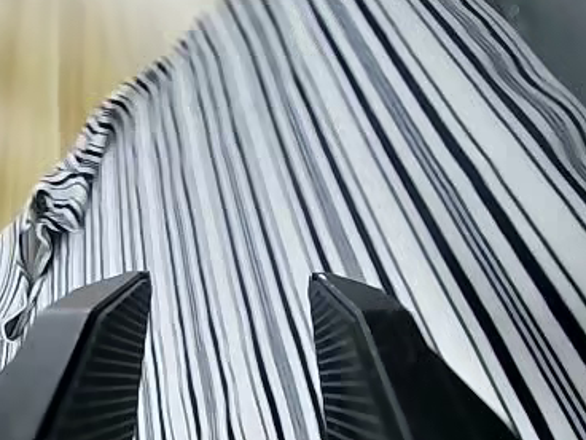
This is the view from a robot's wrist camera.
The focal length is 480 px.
Need to know the nearer one: pixel x=67, y=69 or pixel x=172, y=211.
pixel x=172, y=211
How much further from the lens than pixel x=561, y=405 is pixel x=330, y=5 (cm)? Leave out the unit.
10.5
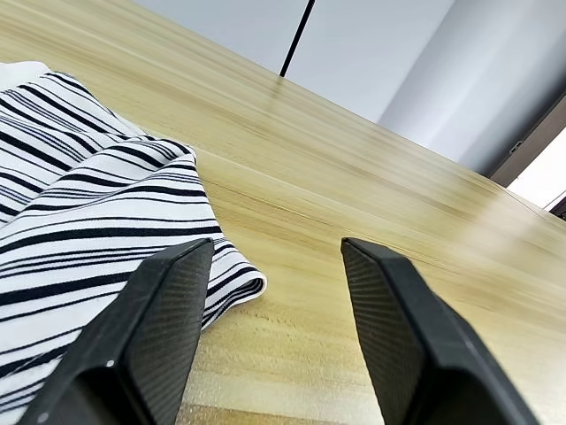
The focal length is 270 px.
Need to know the nearer one: pixel x=271, y=183 or pixel x=98, y=221.
pixel x=98, y=221
